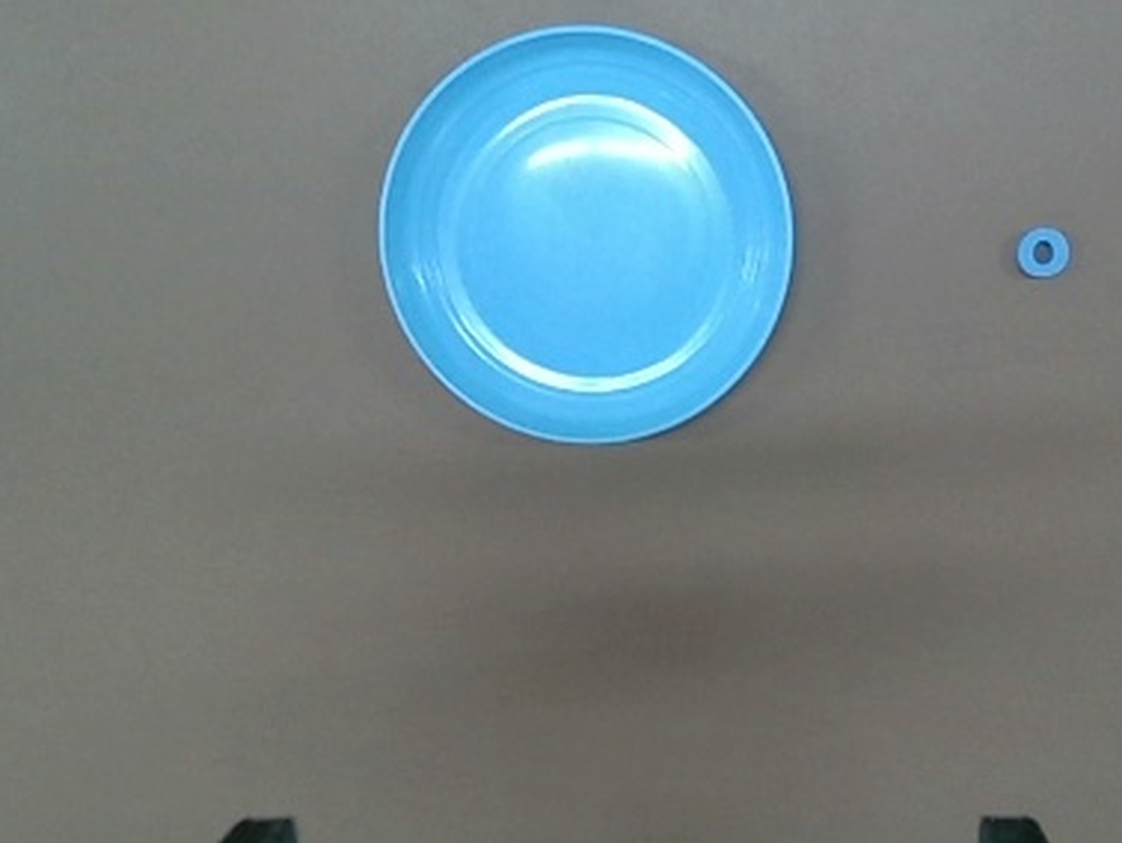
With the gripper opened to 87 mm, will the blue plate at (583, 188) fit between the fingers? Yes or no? no
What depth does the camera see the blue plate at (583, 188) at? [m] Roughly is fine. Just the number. 0.56
